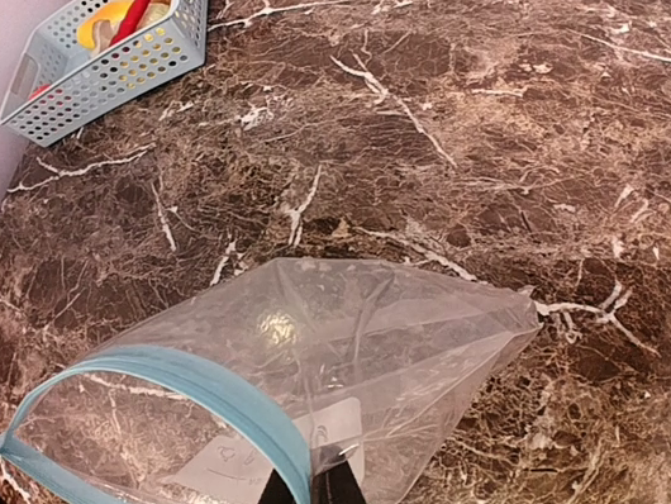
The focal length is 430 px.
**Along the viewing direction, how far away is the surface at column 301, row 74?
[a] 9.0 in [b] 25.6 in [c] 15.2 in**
c

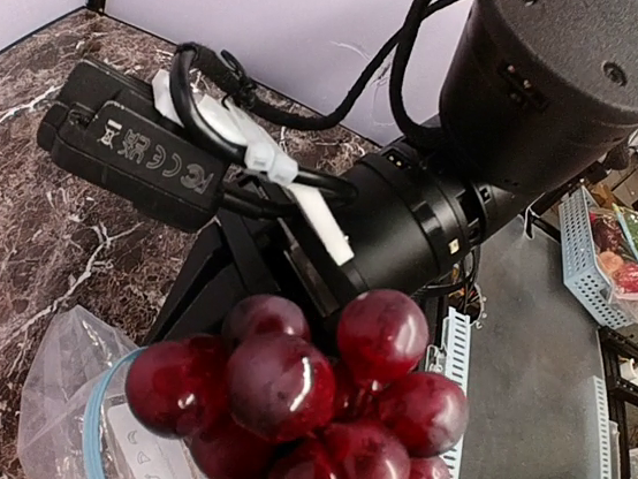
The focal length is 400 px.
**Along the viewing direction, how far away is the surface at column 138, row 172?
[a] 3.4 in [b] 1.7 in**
a

